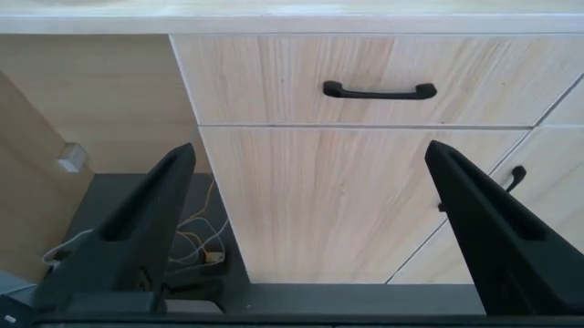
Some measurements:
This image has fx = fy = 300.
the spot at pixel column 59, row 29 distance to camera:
28.7 centimeters
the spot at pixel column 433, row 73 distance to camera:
34.3 centimeters
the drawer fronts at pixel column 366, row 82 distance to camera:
35.1 centimeters
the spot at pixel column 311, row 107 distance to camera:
38.5 centimeters
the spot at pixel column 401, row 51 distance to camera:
31.6 centimeters
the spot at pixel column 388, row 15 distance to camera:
29.2 centimeters
